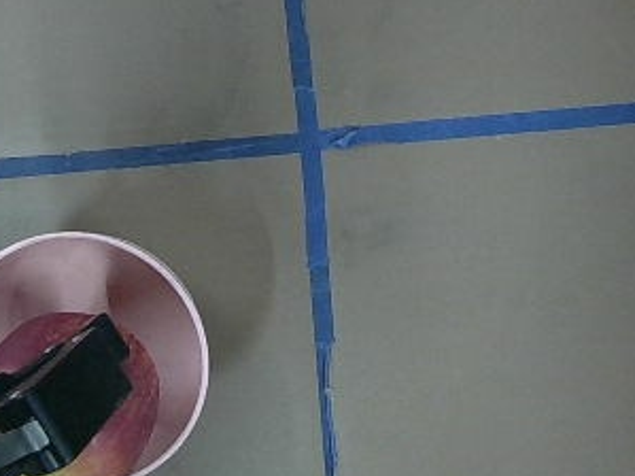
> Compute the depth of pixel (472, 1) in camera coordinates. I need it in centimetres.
46.0 centimetres
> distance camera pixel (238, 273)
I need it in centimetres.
48.5 centimetres
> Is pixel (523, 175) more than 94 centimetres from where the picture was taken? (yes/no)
No
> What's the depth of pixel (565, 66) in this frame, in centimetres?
46.4 centimetres
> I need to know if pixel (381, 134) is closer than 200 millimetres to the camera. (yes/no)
No
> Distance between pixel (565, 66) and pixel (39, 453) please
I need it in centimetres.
29.6 centimetres
